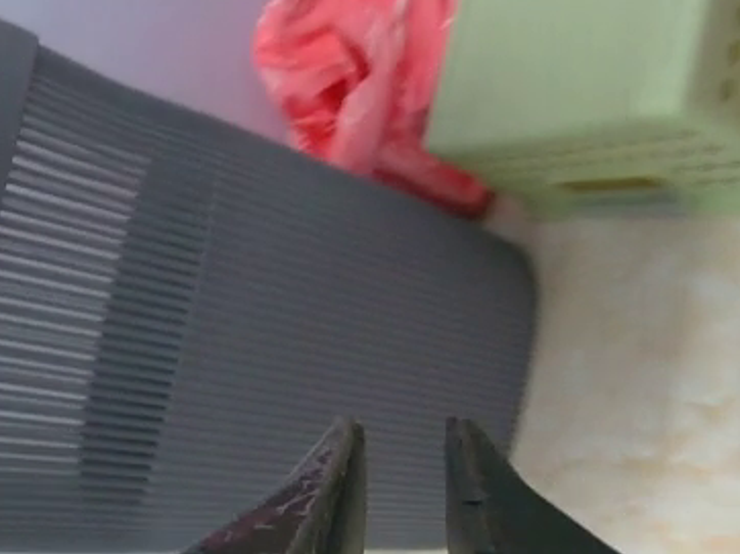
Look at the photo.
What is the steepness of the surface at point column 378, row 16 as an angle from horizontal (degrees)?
5 deg
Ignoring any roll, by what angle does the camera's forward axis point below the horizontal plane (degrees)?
25 deg
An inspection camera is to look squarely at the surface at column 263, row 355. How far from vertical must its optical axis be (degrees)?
87 deg
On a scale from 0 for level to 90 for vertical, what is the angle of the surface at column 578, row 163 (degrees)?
85 deg
